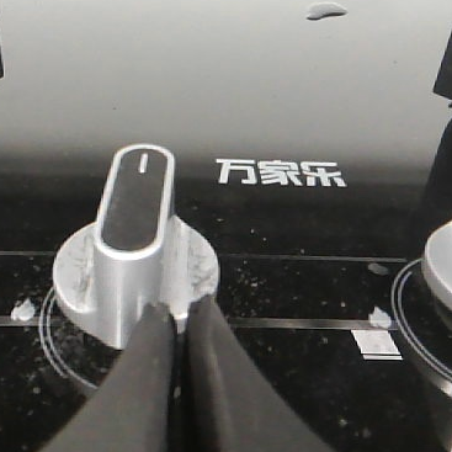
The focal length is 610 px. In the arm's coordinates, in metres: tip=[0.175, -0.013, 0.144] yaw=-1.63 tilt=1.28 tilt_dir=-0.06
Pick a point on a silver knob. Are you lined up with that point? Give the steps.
Silver knob: at (134, 237)
Going straight down, the gripper lands at: (174, 442)
Gap right in the picture ≈ -0.010 m
Gap up in the picture ≈ 0.024 m
Picture right, in the arm's axes = (cos(yaw), sin(yaw)) = (cos(-1.63), sin(-1.63)) = (-0.059, -0.998)
Picture up, in the arm's axes = (-sin(yaw), cos(yaw)) = (0.998, -0.059)
Move = gap right × picture right + gap up × picture up = -0.010 × (-0.059, -0.998) + 0.024 × (0.998, -0.059) = (0.025, 0.009) m
Goal = tip + move = (0.175, -0.013) + (0.025, 0.009) = (0.200, -0.004) m
Distance to move = √(0.025² + 0.009²) = 0.027 m
Lined up (within 0.02 m)? 0.027 ≥ 0.02, so no
